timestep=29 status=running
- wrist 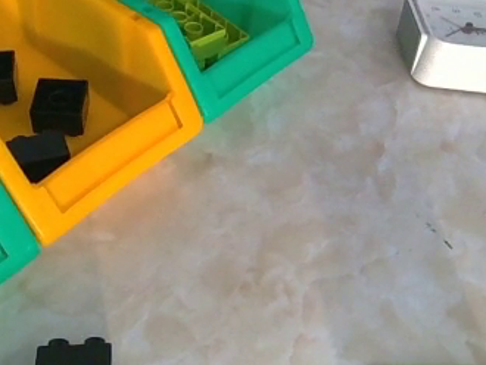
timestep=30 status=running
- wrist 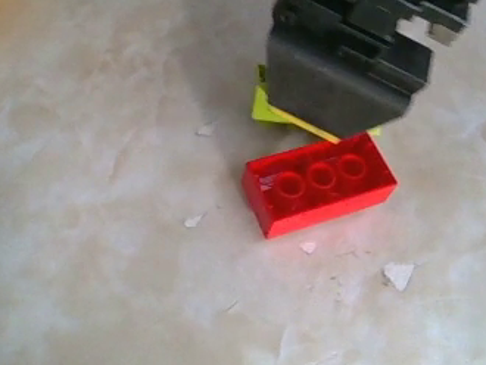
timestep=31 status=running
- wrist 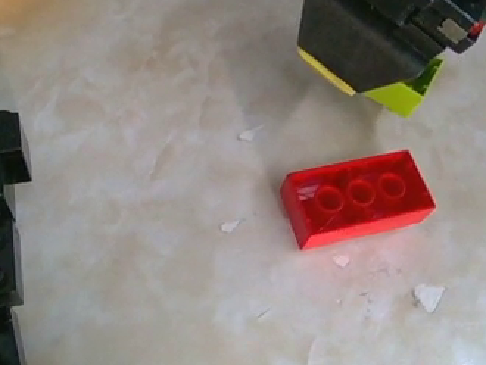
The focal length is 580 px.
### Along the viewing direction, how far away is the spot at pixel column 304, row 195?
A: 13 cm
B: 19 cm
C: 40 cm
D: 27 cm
D

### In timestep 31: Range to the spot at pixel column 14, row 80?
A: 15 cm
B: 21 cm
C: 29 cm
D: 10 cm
C

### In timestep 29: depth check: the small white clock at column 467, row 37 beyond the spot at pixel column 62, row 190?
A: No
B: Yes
B

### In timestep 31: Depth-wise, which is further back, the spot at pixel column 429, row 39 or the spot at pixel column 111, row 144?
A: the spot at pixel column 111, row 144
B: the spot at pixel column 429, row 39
A

